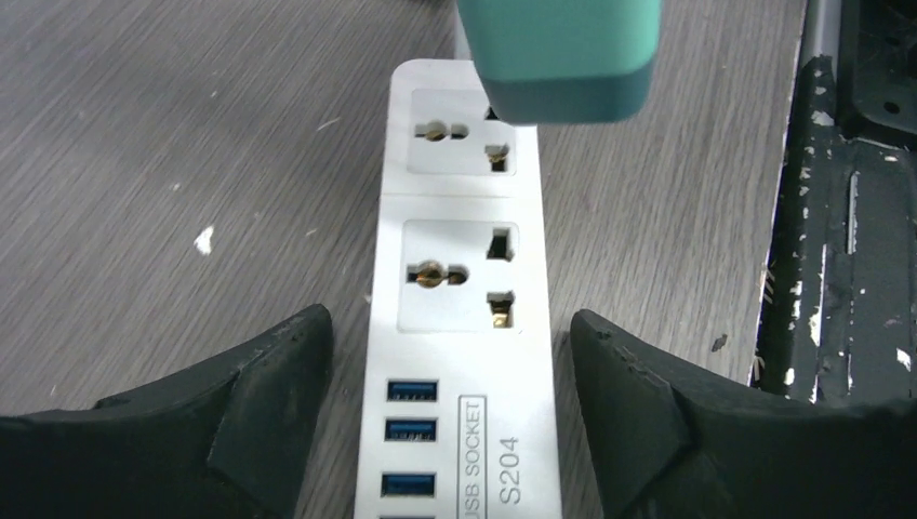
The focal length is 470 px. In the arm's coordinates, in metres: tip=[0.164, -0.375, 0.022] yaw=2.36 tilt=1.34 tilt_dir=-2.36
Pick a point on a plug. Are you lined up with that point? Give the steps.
Plug: pixel (557, 55)
Where the gripper would land, going straight down: (450, 318)
Offset right in the picture ~ 0.013 m
Offset up in the picture ~ -0.001 m
Picture right, in the arm's axes = (cos(yaw), sin(yaw)) = (cos(2.36), sin(2.36)) = (-0.710, 0.704)
Picture up, in the arm's axes = (-sin(yaw), cos(yaw)) = (-0.704, -0.710)
Move = offset right * picture right + offset up * picture up = 0.013 * (-0.710, 0.704) + (-0.001) * (-0.704, -0.710) = (-0.009, 0.010) m
Goal = tip + move = (0.164, -0.375) + (-0.009, 0.010) = (0.155, -0.365) m
Distance to move = sqrt((-0.009)**2 + 0.010**2) = 0.013 m
Lined up (within 0.02 m)? 0.013 < 0.02, so yes
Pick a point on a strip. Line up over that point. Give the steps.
Strip: pixel (460, 335)
Where the gripper would land, going straight down: (450, 318)
Offset right in the picture ~ 0.003 m
Offset up in the picture ~ -0.013 m
Picture right, in the arm's axes = (cos(yaw), sin(yaw)) = (cos(2.36), sin(2.36)) = (-0.710, 0.704)
Picture up, in the arm's axes = (-sin(yaw), cos(yaw)) = (-0.704, -0.710)
Move = offset right * picture right + offset up * picture up = 0.003 * (-0.710, 0.704) + (-0.013) * (-0.704, -0.710) = (0.007, 0.011) m
Goal = tip + move = (0.164, -0.375) + (0.007, 0.011) = (0.171, -0.364) m
Distance to move = sqrt(0.007**2 + 0.011**2) = 0.013 m
Already lined up (within 0.02 m)? 0.013 < 0.02, so yes
